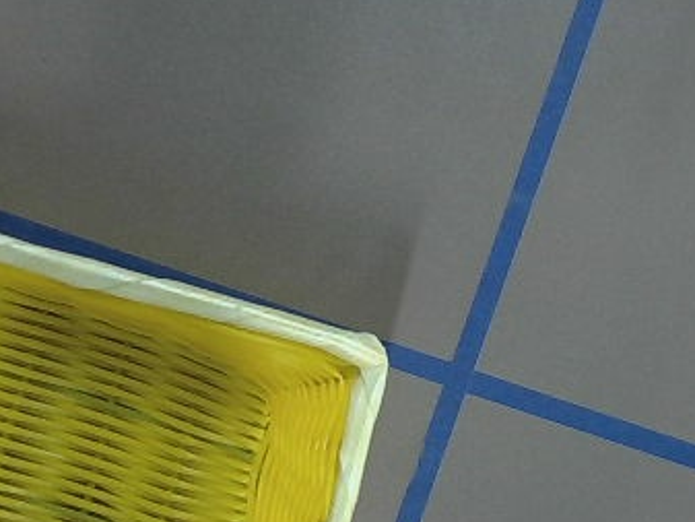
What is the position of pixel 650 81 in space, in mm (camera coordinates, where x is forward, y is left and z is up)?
(396, -128, 76)

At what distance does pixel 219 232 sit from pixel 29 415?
10.4 cm

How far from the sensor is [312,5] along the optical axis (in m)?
0.395

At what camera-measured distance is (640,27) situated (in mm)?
396

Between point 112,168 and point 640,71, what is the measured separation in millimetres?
223

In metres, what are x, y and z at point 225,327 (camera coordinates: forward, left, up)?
(0.326, 0.041, -0.022)

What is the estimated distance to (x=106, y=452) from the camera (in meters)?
0.387

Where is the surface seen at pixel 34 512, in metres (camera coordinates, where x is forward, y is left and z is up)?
(0.388, 0.124, -0.100)

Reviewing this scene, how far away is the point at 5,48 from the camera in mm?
395

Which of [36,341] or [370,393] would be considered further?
[36,341]

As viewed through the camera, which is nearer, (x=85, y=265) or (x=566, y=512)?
(x=85, y=265)

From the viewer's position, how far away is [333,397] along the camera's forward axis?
13.14 inches

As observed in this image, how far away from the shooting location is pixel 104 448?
0.387 meters

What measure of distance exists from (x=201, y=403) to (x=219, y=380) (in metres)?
0.012

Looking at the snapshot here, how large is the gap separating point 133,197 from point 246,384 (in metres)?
0.089

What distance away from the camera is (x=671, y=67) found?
0.396m

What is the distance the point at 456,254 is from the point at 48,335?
0.167 metres

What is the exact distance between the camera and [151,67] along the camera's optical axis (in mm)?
395

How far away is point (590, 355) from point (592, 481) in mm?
54

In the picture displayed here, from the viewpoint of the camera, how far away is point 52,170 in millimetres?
395

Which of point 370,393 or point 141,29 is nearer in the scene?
point 370,393
